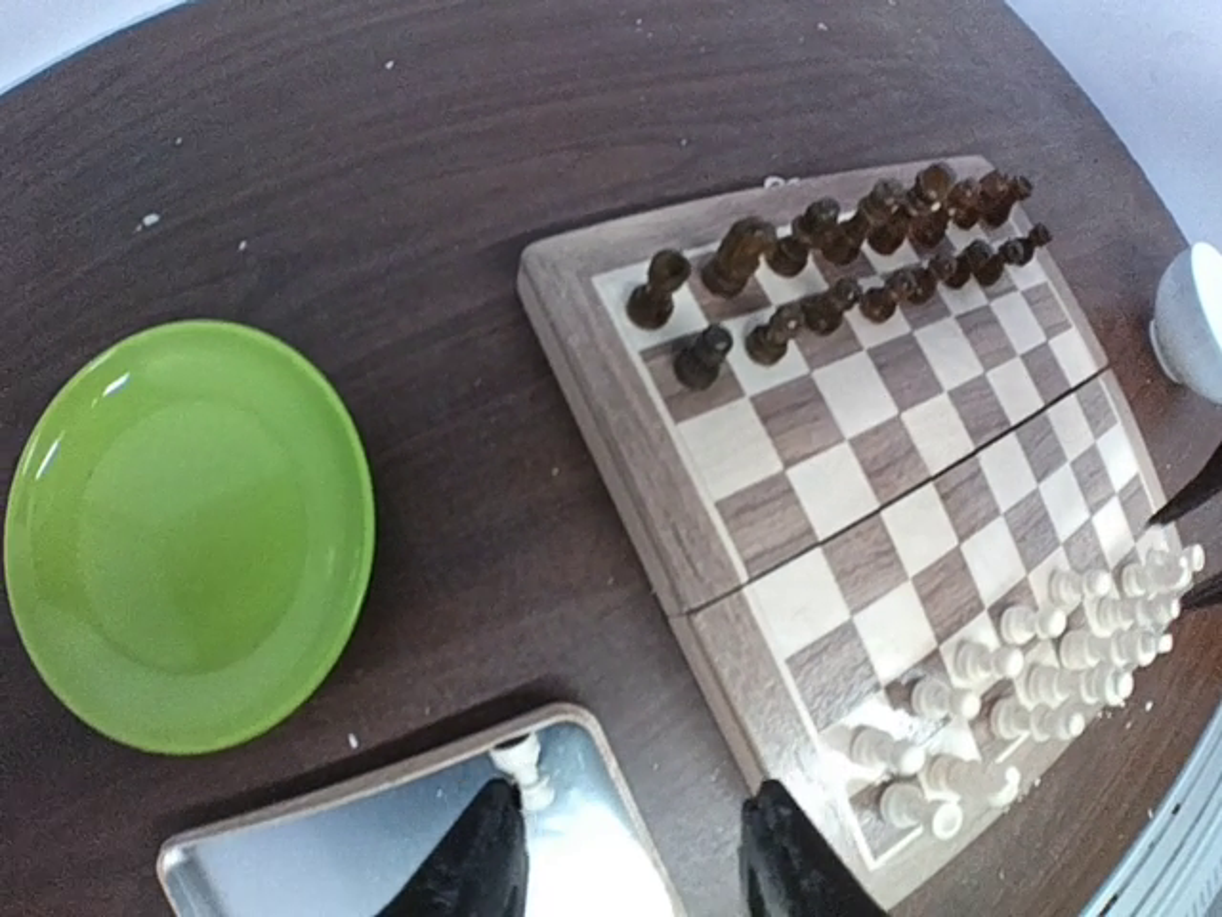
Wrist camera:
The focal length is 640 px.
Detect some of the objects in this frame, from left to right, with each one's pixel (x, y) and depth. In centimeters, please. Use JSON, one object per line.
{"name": "green plate", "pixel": [189, 518], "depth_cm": 19.1}
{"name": "gray tray", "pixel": [344, 849], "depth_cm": 17.9}
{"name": "dark brown chess piece", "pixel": [650, 304], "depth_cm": 21.5}
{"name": "dark brown chess piece", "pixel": [699, 360], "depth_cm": 21.0}
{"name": "dark brown chess piece", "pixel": [745, 243], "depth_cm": 20.8}
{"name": "dark brown chess piece", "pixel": [766, 342], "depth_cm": 22.4}
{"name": "wooden chessboard", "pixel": [816, 532], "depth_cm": 22.1}
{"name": "dark brown chess piece", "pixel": [842, 245], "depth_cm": 24.7}
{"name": "white chess piece", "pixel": [869, 747], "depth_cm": 20.4}
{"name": "dark brown chess piece", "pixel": [877, 304], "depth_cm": 24.5}
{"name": "white chess piece", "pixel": [902, 805], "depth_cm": 19.3}
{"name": "white chess piece", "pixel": [932, 698], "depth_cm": 20.7}
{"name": "dark brown chess piece", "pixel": [963, 201], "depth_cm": 24.3}
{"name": "dark brown chess piece", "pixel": [986, 266], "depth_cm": 27.1}
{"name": "dark brown chess piece", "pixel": [997, 205], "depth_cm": 28.6}
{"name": "white chess piece", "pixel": [1009, 719], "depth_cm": 21.2}
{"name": "dark brown chess piece", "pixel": [1018, 251], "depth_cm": 25.6}
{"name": "white chess piece", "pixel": [1020, 625], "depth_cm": 22.2}
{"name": "white chess piece", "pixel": [1068, 589], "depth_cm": 23.5}

